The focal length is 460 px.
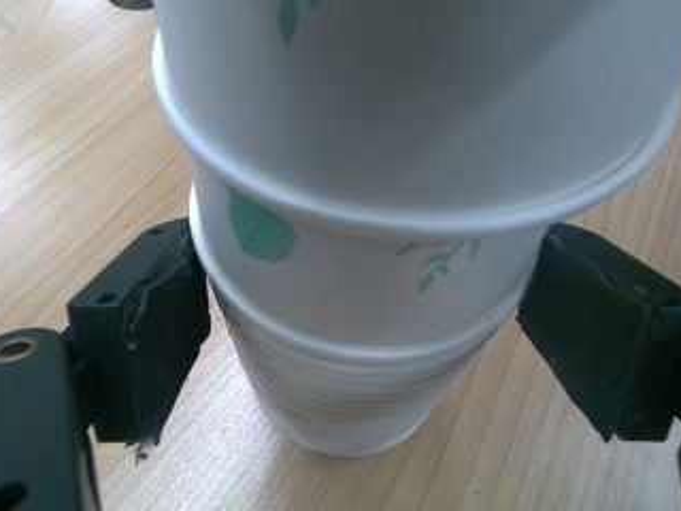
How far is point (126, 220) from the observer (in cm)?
20.9

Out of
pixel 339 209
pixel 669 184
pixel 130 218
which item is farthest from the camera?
pixel 669 184

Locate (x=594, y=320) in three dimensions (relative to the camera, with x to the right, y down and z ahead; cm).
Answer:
(4.2, 1.1, 7.7)

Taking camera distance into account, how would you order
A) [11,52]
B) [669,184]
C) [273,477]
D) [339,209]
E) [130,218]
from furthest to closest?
[11,52] → [669,184] → [130,218] → [273,477] → [339,209]

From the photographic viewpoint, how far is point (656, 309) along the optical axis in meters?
0.067

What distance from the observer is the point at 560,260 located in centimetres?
8.4

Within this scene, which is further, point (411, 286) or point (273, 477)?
point (273, 477)

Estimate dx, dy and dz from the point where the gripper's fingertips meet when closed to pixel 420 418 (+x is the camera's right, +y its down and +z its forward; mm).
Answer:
(15, 47, 29)

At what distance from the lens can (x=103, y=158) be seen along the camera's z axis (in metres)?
0.229

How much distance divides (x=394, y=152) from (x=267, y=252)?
0.024 m

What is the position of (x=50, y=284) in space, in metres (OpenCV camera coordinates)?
(-0.121, 0.012, 0.190)

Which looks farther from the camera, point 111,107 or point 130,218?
point 111,107

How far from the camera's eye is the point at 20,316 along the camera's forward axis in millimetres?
182

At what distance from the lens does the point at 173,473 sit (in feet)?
0.505

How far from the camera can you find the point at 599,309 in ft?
0.249

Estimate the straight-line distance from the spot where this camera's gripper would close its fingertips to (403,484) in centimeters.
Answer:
8.8

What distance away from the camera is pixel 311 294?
65mm

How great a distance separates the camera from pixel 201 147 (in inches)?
2.19

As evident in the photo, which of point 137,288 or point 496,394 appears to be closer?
point 137,288

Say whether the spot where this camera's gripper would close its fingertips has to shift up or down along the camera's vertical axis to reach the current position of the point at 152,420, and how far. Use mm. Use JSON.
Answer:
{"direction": "down", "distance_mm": 26}

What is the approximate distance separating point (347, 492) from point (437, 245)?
12.6 centimetres

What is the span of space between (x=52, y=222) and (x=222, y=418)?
123 mm

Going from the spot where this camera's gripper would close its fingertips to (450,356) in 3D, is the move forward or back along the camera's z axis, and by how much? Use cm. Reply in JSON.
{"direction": "back", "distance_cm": 3.3}

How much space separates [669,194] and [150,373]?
0.254 meters

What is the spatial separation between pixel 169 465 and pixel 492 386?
4.69 inches

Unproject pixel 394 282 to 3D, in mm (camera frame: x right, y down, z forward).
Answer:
(7, 4, 61)
